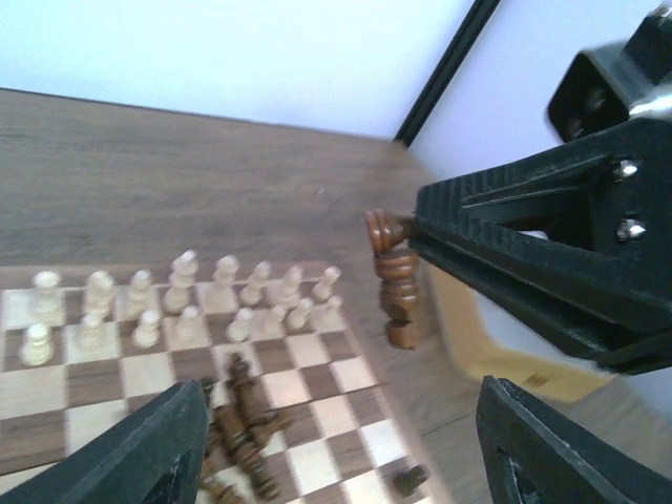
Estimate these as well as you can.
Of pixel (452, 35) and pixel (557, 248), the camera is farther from pixel (452, 35).
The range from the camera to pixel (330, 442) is 29.2 cm.
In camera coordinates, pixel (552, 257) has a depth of 12.0 cm.
